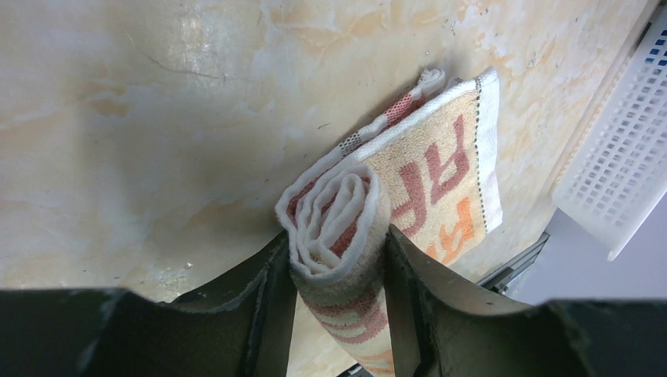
[request] How far do you reckon pixel (x=439, y=155) is from pixel (x=317, y=302)? Answer in mm. Just the number.
[reply] 91
[request] Find the depth of pixel (x=317, y=302). Answer in mm. Just the number.
[reply] 127
[request] Pixel (x=444, y=122) nearer to the lens than pixel (x=367, y=270)?
[reply] nope
[request] What distance is pixel (x=170, y=35) from the camera at? Answer in mm. Just the number.
[reply] 84
